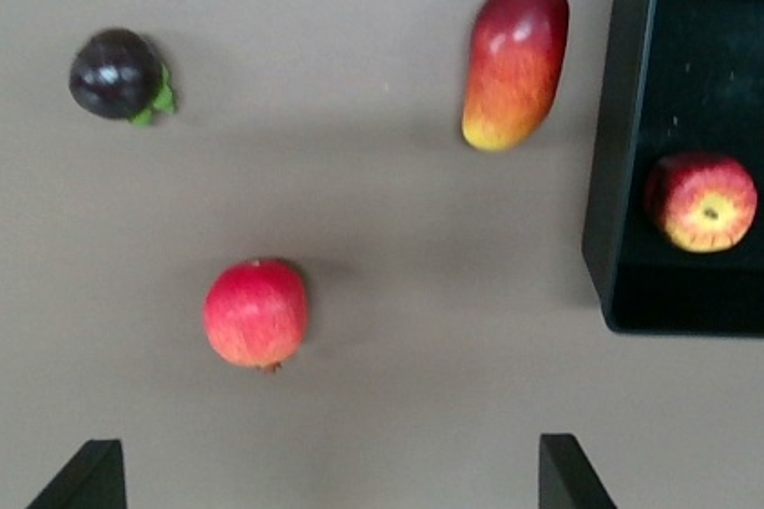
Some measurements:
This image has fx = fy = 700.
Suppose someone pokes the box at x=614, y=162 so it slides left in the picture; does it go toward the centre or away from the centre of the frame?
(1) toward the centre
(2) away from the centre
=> 1
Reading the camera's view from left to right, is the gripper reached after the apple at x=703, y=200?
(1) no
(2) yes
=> 1
